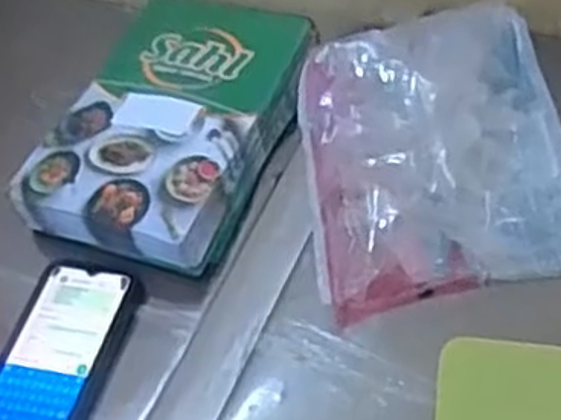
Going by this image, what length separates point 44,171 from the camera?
0.794 meters

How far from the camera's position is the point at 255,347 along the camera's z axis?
24.78 inches

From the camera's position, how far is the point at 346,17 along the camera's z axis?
83.4 cm

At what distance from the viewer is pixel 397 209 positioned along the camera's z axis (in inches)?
23.75

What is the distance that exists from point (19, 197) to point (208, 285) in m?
0.163

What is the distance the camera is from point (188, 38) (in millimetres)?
857

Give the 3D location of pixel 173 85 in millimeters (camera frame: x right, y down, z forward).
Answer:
(-88, -103, 829)

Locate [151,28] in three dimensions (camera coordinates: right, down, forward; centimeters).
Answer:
(-11.2, -16.2, 88.8)

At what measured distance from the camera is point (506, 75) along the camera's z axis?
0.696m

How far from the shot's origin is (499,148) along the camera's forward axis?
0.669 m

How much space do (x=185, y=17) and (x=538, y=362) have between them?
48.0cm

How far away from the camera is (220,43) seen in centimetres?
84.5

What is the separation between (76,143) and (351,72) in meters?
0.256

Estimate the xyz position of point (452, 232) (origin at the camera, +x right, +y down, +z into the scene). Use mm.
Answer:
(115, 15, 639)

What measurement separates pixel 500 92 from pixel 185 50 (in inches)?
11.54

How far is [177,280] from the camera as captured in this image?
0.786 metres
